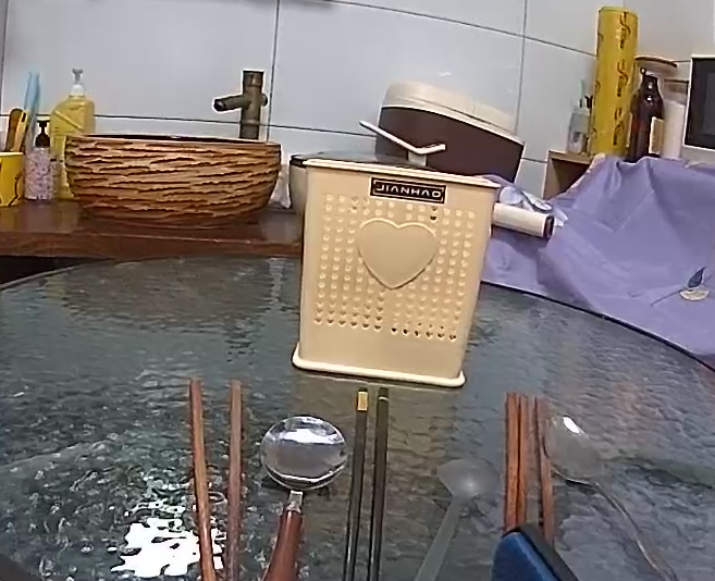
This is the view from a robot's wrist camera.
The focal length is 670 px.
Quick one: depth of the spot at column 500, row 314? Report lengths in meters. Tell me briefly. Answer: In this image, the depth of the spot at column 500, row 314 is roughly 0.77 meters.
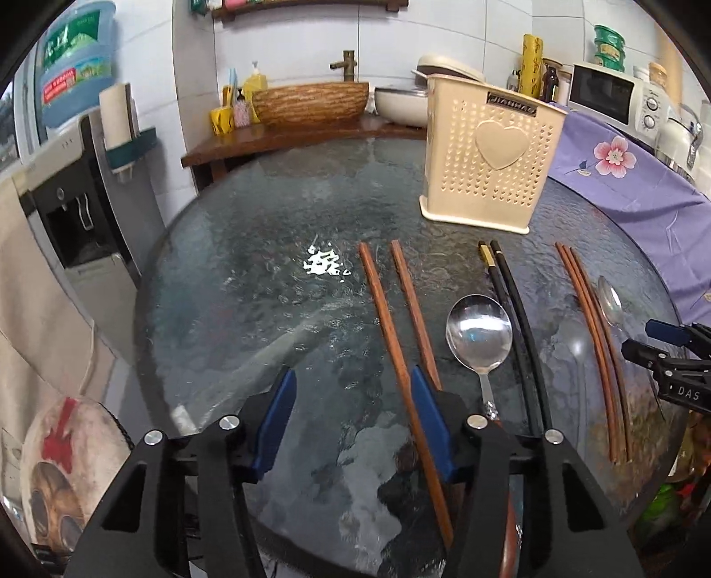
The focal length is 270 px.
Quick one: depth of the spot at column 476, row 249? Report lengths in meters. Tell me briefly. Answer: In this image, the depth of the spot at column 476, row 249 is roughly 0.25 meters.
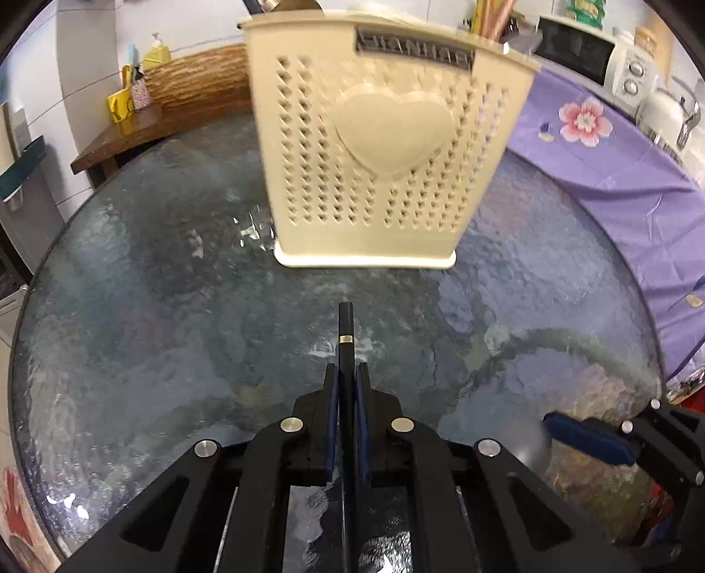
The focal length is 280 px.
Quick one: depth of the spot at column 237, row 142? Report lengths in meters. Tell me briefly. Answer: In this image, the depth of the spot at column 237, row 142 is roughly 0.34 meters.
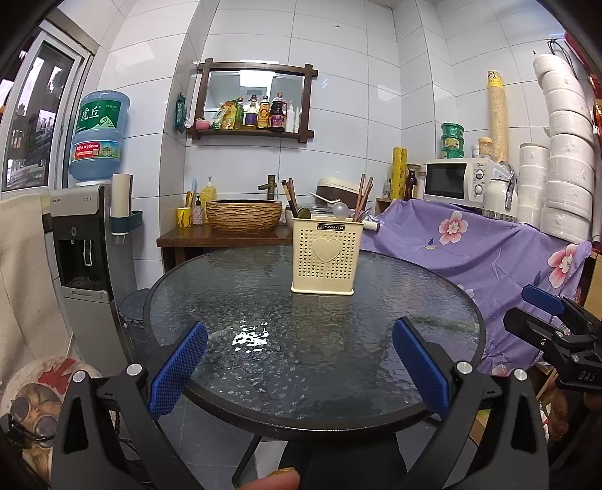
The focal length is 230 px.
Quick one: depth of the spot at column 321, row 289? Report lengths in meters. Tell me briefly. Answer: In this image, the depth of the spot at column 321, row 289 is roughly 0.49 meters.
